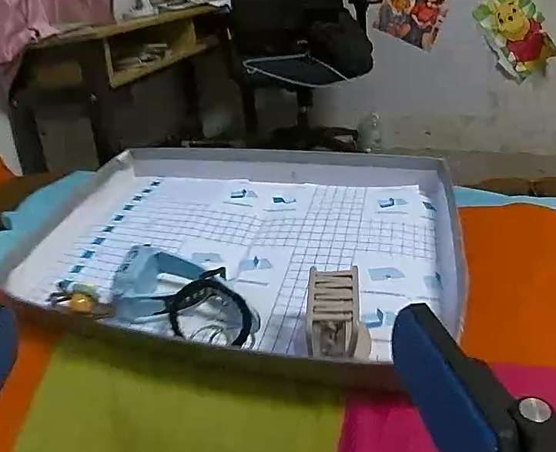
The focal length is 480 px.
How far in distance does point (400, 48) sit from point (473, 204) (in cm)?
167.8

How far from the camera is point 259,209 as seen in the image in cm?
44.2

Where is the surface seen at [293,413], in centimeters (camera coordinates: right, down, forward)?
(1.2, 11.5, 27.5)

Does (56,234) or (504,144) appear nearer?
(56,234)

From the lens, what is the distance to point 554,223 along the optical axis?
15.07 inches

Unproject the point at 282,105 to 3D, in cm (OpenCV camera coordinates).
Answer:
(2.6, -55.5, 215.5)

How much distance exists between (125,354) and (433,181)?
1.019 feet

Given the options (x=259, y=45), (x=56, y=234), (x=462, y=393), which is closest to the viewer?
(x=462, y=393)

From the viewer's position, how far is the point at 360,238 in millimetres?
388

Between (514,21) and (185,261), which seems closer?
(185,261)

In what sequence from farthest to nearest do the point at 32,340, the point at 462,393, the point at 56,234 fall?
the point at 56,234, the point at 32,340, the point at 462,393

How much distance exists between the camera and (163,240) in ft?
1.33

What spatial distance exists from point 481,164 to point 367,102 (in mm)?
583

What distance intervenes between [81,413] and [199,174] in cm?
28.8

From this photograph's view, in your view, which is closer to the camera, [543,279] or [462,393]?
[462,393]

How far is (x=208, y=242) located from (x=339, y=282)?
0.513 feet

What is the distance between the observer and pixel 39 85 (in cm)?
109.9

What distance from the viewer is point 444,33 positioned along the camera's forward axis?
1.81 m

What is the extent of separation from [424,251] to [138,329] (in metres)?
0.23

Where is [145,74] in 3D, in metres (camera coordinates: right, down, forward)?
(-0.365, -0.422, 1.233)

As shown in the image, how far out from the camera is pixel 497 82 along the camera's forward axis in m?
1.84

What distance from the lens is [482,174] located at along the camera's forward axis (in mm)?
1858

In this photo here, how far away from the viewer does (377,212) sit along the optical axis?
416 millimetres
